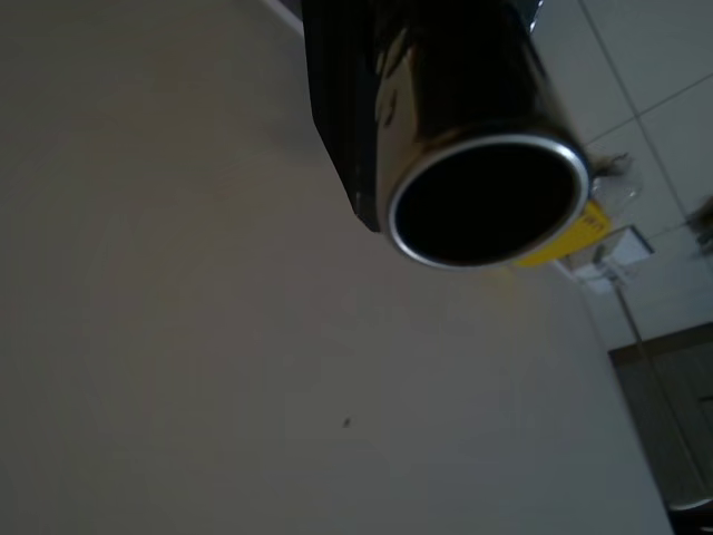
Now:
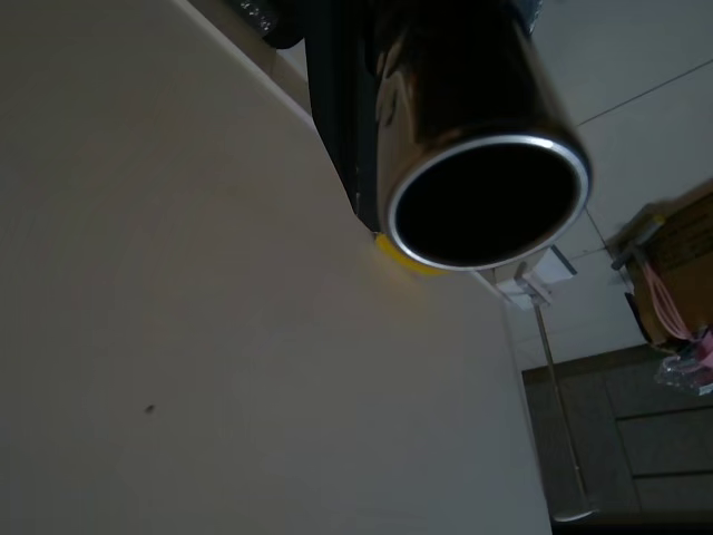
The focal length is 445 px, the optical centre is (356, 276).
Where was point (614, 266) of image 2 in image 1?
[700, 241]
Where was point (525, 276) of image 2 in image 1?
[604, 260]
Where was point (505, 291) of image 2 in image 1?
[582, 277]
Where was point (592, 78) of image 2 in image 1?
[688, 46]
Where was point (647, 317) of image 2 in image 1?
out of view
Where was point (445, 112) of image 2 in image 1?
on the gripper
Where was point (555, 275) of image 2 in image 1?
[631, 256]
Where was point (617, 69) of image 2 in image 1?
out of view
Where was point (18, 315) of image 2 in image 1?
[227, 339]
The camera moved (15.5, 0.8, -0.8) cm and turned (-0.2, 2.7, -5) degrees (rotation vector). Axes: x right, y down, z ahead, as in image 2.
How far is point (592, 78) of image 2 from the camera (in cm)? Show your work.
In image 1: (688, 46)
Lens distortion: small
Corrected for the turn = (688, 46) rotated by (0.2, -2.7, 5) degrees = (675, 80)
Parallax in x = 675 − 592 = 83 px
Pixels from centre = 675 − 356 = 319 px
Depth = (focal length × move right − pixels from centre × move ahead) ÷ parallax = (445 × 15.5 − 319 × (-0.8)) ÷ 83 = (6897.5 − (-255.2)) ÷ 83 = 7152.7 ÷ 83 = 86.2 cm
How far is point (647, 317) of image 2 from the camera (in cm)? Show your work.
In image 1: out of view, so can't triangulate
Depth by eye ≈ 111.3 cm
